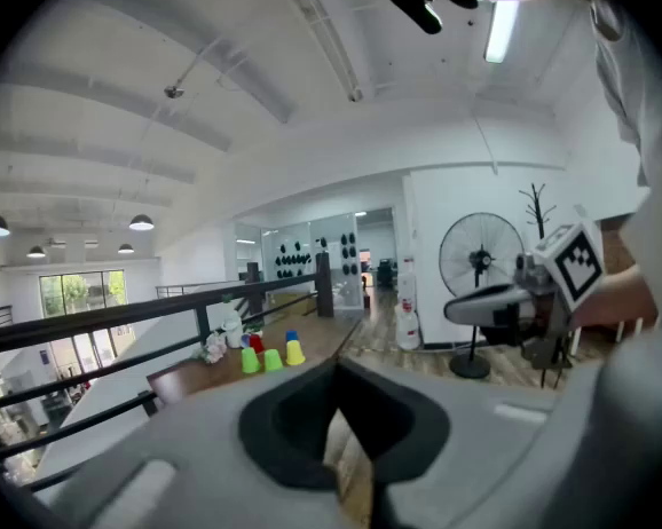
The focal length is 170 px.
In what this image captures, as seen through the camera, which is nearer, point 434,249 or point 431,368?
point 431,368

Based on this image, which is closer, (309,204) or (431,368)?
(431,368)

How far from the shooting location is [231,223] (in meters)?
3.596

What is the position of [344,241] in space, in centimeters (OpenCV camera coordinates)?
(32.2, -57.6, 419.5)

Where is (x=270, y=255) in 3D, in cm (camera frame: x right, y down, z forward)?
(-172.2, -25.6, 481.9)

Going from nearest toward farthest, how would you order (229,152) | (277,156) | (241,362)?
(241,362)
(277,156)
(229,152)

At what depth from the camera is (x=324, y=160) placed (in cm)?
220.9

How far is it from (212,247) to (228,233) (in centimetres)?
47.9

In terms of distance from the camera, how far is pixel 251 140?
281.0 cm

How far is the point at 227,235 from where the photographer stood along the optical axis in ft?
11.463

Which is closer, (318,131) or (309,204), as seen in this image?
(318,131)

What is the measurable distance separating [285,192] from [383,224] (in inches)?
106.05

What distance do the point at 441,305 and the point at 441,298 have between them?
0.080 meters

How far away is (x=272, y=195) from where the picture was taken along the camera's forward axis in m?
2.560

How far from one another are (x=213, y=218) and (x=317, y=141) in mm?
2591

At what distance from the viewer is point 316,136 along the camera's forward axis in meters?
2.264

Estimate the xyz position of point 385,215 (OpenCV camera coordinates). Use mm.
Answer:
(1344, -1218, 4131)

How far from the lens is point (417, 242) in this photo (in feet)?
7.263

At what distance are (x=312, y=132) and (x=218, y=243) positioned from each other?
2.760 m

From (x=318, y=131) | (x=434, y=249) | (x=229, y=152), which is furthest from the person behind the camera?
(x=229, y=152)

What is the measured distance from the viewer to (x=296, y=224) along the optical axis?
4.655 m

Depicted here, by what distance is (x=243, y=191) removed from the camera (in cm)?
282.8

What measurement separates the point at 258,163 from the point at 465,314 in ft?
11.298
